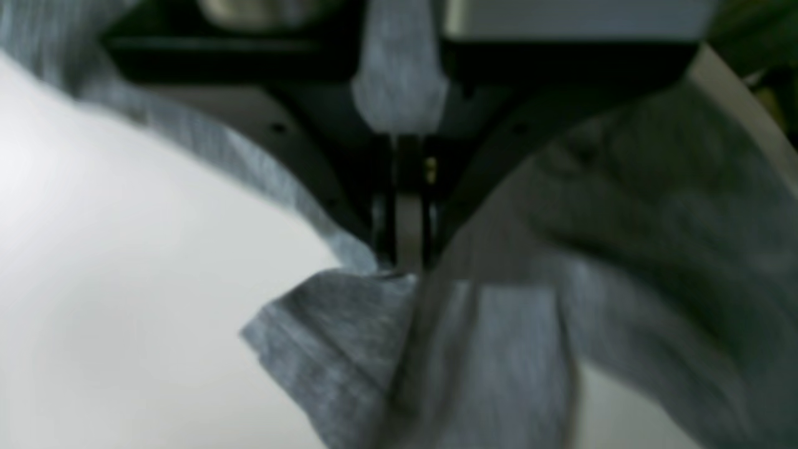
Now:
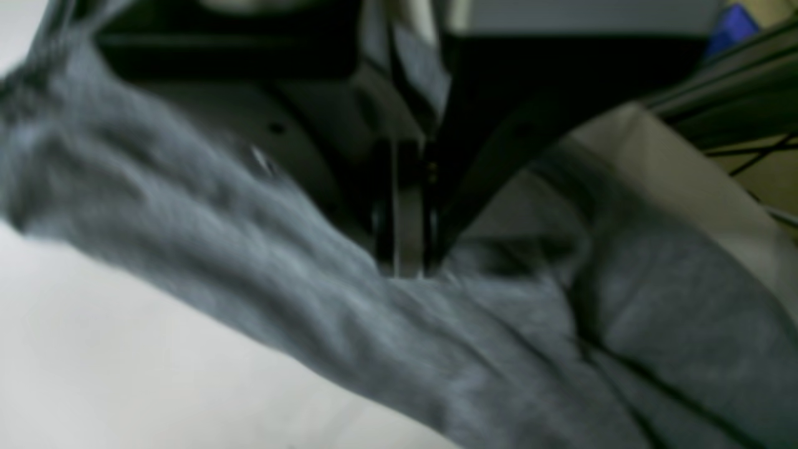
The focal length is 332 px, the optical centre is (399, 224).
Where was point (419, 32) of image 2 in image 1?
out of view
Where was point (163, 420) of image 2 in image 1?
[247, 327]
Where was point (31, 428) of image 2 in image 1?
[46, 364]
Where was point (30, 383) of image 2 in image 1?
[54, 297]
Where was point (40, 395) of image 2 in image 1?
[69, 313]
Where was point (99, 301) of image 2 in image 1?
[170, 185]
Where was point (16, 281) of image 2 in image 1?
[50, 163]
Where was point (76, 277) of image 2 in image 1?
[140, 157]
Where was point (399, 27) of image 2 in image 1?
out of view
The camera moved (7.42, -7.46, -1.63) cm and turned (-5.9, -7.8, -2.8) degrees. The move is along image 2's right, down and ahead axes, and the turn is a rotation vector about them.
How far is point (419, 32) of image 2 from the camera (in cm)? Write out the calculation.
In image 1: out of view, so can't triangulate
Estimated depth ≈ 16.1 cm
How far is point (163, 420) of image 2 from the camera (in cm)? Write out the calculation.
In image 1: (247, 327)
Lens distortion: small
With the camera's turn undone = (247, 327) rotated by (5.9, 7.8, 2.8) degrees = (298, 281)
Disparity in y = 281 - 420 = -139 px
Pixels from centre = 281 - 224 = 57 px
Depth = (focal length × move down - pixels from centre × move ahead) / disparity = (332 × (-7.46) - 57 × (-1.63)) / (-139) = (-2476.72 - (-92.91)) / (-139) = -2383.81 / (-139) = 17.1 cm
